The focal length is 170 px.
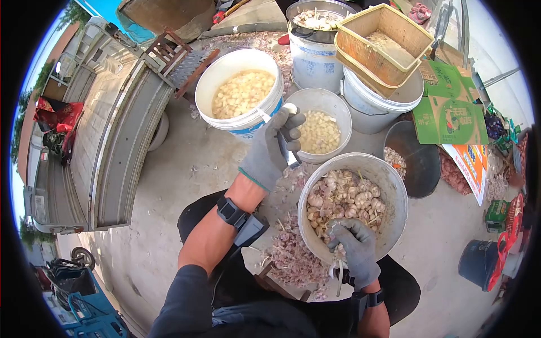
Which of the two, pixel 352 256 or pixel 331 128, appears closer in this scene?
pixel 352 256

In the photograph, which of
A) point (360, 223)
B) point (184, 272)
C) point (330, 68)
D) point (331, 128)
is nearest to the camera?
point (184, 272)

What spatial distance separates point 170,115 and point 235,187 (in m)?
1.049

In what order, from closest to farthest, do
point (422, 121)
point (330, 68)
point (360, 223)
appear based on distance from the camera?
point (360, 223)
point (422, 121)
point (330, 68)

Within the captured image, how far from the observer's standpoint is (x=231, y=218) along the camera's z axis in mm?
284

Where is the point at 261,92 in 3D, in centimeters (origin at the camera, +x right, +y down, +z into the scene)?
(-5.1, -29.2, 61.7)

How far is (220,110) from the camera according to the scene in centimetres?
62.1

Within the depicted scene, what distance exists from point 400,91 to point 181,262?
3.108ft

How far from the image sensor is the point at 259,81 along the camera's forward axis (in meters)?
0.629

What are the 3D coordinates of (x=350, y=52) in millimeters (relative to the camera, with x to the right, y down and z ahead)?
(213, -328, 375)

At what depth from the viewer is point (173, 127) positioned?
980mm

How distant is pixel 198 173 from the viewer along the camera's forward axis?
0.890m

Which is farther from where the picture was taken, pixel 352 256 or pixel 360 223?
pixel 360 223

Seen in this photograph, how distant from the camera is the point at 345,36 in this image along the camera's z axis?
1.084ft

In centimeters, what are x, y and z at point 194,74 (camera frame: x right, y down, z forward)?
(-40.5, -47.6, 71.1)

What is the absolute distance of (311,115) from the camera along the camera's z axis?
0.731 m

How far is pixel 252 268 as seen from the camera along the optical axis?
769 millimetres

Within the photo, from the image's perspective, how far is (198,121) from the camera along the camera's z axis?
0.945 metres

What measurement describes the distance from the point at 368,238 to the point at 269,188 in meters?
0.216

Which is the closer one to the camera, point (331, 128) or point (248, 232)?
point (248, 232)

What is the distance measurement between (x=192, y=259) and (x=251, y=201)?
0.158 metres

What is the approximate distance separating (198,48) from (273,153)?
140.7 centimetres

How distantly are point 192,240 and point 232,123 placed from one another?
358 millimetres
